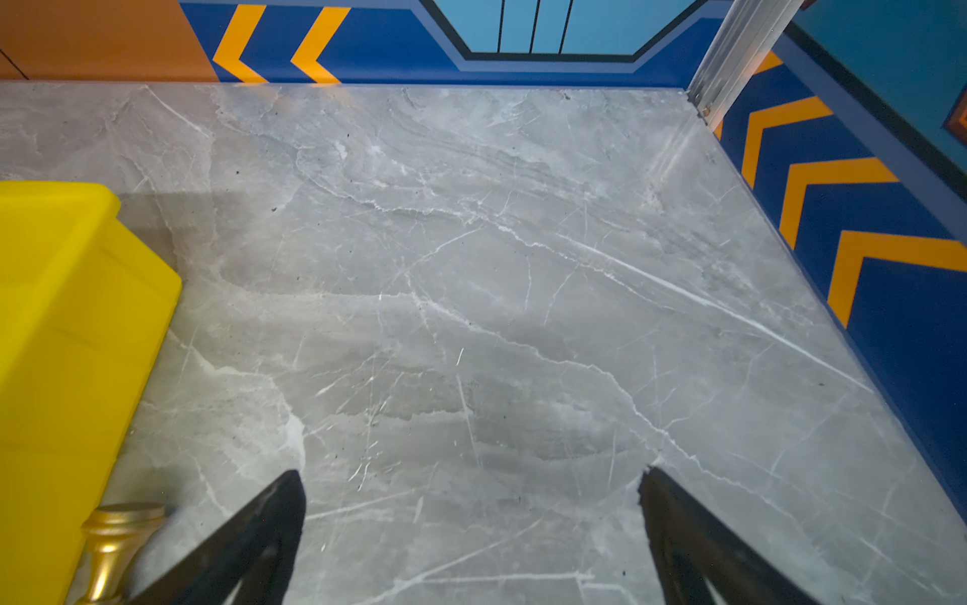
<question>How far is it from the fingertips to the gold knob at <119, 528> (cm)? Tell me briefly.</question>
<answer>Close to 17.2 centimetres.</answer>
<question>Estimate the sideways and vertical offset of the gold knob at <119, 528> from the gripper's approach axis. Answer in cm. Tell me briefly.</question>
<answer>Go 15.5 centimetres to the left and 6.8 centimetres down.</answer>
